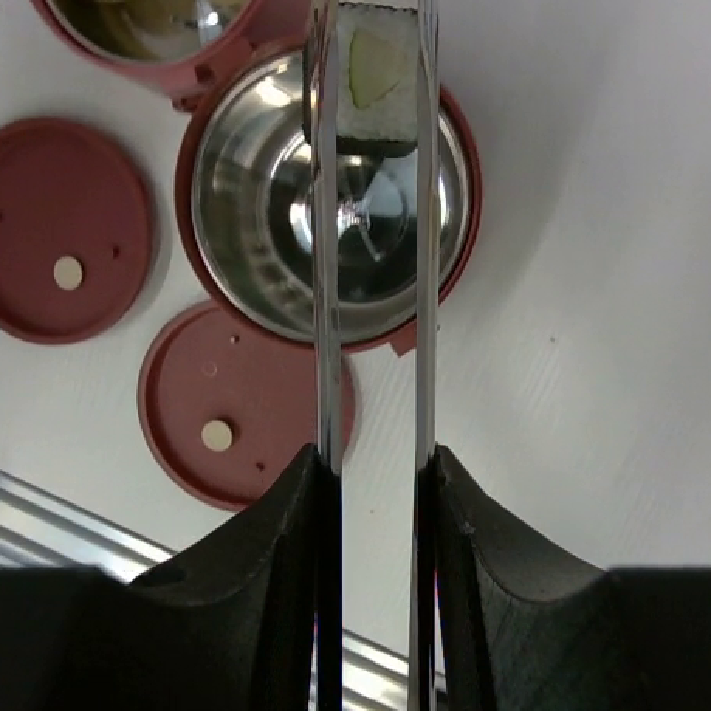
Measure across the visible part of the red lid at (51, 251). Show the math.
Actual size: about 14.1 cm
Opposite edges: (51, 118), (51, 343)
Apparent size = 343 - 118 = 225 px
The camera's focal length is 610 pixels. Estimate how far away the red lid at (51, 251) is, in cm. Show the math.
Depth = focal length * actual size / apparent size = 610 * 14.1 / 225 = 38.2 cm
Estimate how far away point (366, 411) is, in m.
0.39
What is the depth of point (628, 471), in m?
0.37
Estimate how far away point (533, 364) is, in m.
0.37
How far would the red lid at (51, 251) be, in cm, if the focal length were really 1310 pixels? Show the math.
Depth = focal length * actual size / apparent size = 1310 * 14.1 / 225 = 82.1 cm
